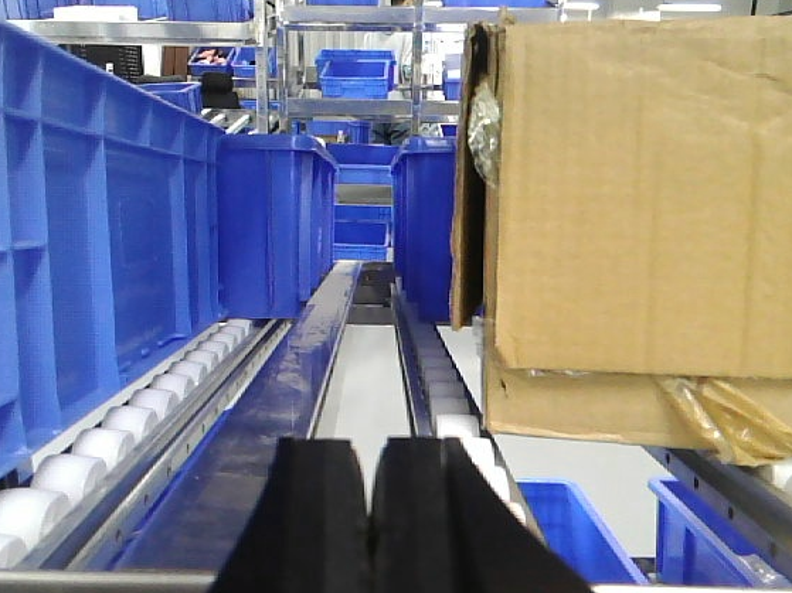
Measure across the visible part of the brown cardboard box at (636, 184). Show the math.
Real size ≈ 20.2 cm
Opposite edges: (635, 443), (637, 21)
Size in the image = √((637 - 635)² + (443 - 21)²) = 422 px
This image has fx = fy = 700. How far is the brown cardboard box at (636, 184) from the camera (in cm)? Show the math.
Distance = focal length × real size / size in the image = 700 × 20.2 / 422 = 33.5 cm
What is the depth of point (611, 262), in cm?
33.6
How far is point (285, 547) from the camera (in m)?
0.082
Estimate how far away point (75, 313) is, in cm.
34.7
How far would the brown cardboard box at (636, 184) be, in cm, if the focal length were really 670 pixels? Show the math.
Distance = focal length × real size / size in the image = 670 × 20.2 / 422 = 32.1 cm
